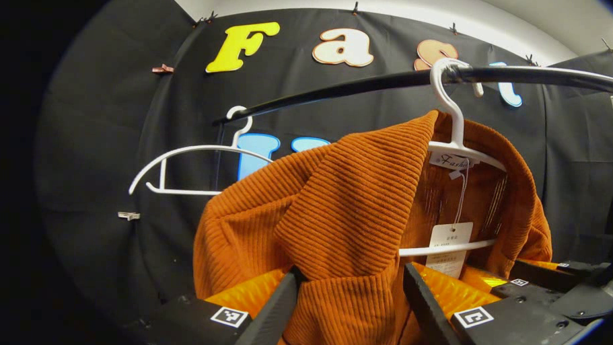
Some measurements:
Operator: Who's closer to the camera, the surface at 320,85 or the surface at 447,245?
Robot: The surface at 447,245
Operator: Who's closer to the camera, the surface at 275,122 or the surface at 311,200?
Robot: The surface at 311,200
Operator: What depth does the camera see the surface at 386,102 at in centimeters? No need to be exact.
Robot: 67 centimetres
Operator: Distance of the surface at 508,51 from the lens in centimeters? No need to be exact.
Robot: 58 centimetres
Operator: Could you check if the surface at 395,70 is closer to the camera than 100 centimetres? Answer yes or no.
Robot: Yes
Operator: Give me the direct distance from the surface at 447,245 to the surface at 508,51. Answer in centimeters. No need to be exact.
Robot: 131 centimetres
